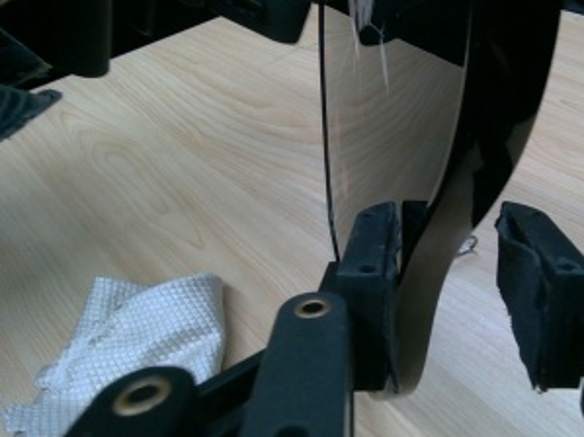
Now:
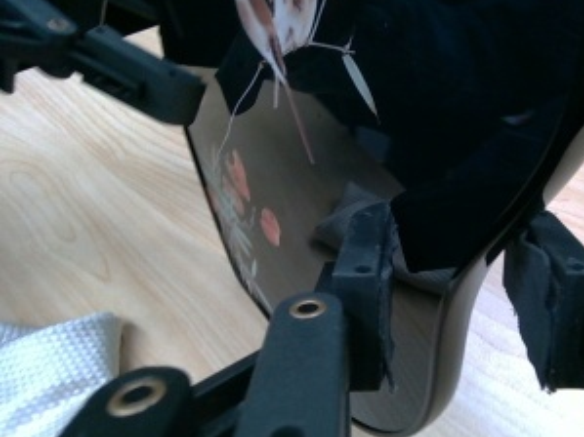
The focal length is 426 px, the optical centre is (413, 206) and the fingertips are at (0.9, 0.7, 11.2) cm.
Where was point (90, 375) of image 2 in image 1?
[204, 324]
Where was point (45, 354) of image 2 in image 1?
[165, 305]
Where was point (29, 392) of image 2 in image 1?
[157, 336]
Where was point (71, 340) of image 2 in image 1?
[185, 294]
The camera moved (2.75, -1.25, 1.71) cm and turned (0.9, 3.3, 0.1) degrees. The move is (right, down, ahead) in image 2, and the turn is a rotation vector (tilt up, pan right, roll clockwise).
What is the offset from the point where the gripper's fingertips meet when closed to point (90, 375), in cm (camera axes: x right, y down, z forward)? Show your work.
In image 1: (204, 324)
Lens distortion: small
Without the rotation = (204, 324) rotated by (-0.9, -3.3, -0.1) degrees = (172, 335)
Parallax in x = 172 - 90 = 82 px
Pixels from centre = 172 - 413 = -241 px
Depth = (focal length · move right - pixels from centre · move ahead) / parallax = (426 · 2.75 - (-241) · 1.71) / 82 = (1171.5 - (-412.11)) / 82 = 1583.61 / 82 = 19.3 cm
Right of the camera ≈ -14.8 cm
Down from the camera ≈ 7.8 cm
From the fingertips = (right, down, depth) - fingertips = (-14.8, 7.8, 19.3) - (0.9, 0.7, 11.2) = (-15.7, 7.1, 8.1) cm
Is that point where the fingertips would close? no
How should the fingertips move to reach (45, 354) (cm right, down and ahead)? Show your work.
In image 1: (165, 305)
Lens distortion: small
Without the rotation = (165, 305) rotated by (-0.9, -3.3, -0.1) degrees = (130, 316)
Parallax in x = 130 - 45 = 85 px
Pixels from centre = 130 - 413 = -283 px
Depth = (focal length · move right - pixels from centre · move ahead) / parallax = (426 · 2.75 - (-283) · 1.71) / 85 = (1171.5 - (-483.93)) / 85 = 1655.43 / 85 = 19.5 cm
Right of the camera ≈ -17.0 cm
Down from the camera ≈ 6.8 cm
From the fingertips = (right, down, depth) - fingertips = (-17.0, 6.8, 19.5) - (0.9, 0.7, 11.2) = (-17.9, 6.1, 8.3) cm
Is that point where the fingertips would close? no
